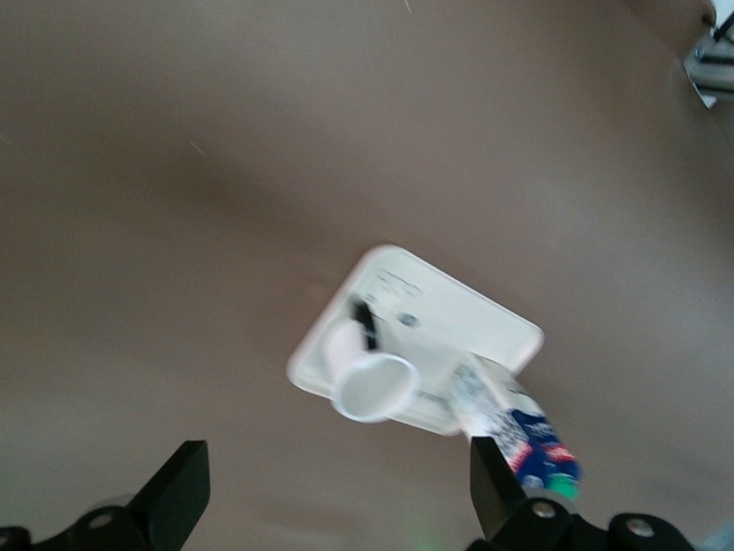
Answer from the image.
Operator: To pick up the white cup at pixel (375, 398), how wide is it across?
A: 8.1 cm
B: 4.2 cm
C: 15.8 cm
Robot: A
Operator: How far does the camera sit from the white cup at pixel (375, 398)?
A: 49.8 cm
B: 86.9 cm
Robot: A
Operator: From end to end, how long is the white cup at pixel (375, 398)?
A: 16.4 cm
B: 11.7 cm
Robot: B
